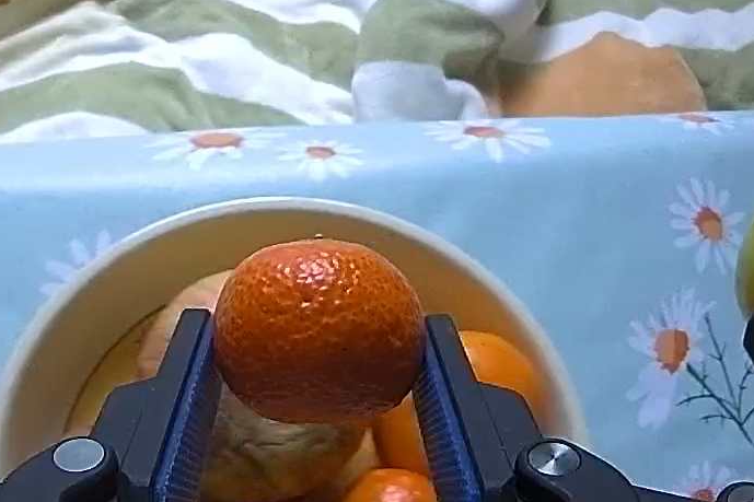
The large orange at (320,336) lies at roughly 10 centimeters from the camera.
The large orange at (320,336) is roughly 3 centimeters across.
